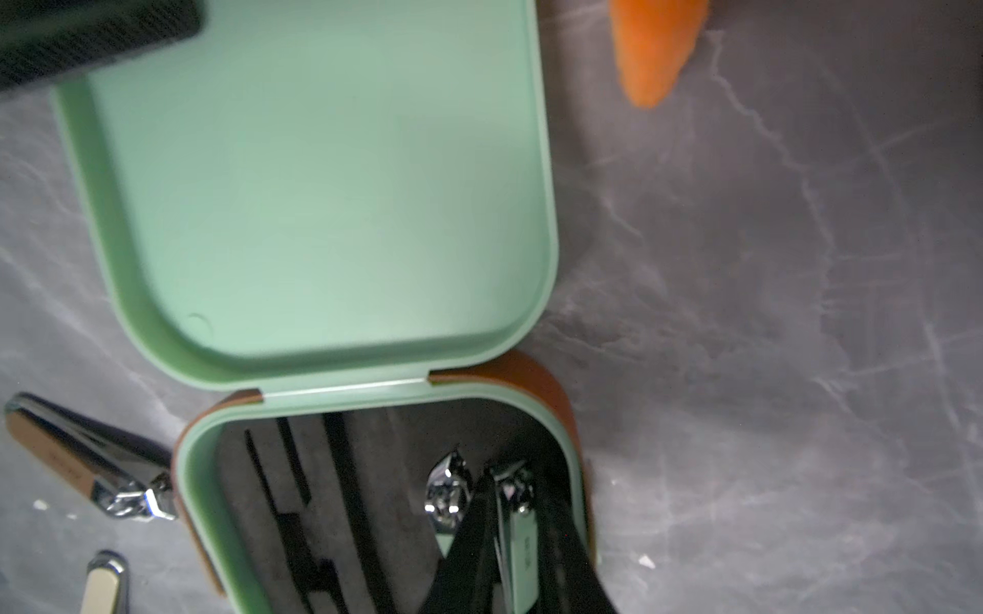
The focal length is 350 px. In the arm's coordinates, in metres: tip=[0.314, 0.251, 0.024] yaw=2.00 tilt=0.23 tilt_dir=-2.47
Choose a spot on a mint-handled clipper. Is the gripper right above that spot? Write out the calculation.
Mint-handled clipper: pixel (524, 547)
Where the gripper would land: (500, 499)
Gap right in the picture ≈ 0.006 m
Gap up in the picture ≈ -0.004 m
Picture right, in the arm's axes = (cos(yaw), sin(yaw)) = (cos(2.00), sin(2.00)) = (-0.416, 0.909)
Picture up, in the arm's axes = (-sin(yaw), cos(yaw)) = (-0.909, -0.416)
Move = gap right × picture right + gap up × picture up = 0.006 × (-0.416, 0.909) + (-0.004) × (-0.909, -0.416) = (0.001, 0.007) m
Goal = tip + move = (0.314, 0.251) + (0.001, 0.007) = (0.315, 0.258) m
Length of the move = √(0.001² + 0.007²) = 0.007 m
Lined up (within 0.02 m)? 0.007 < 0.02, so yes
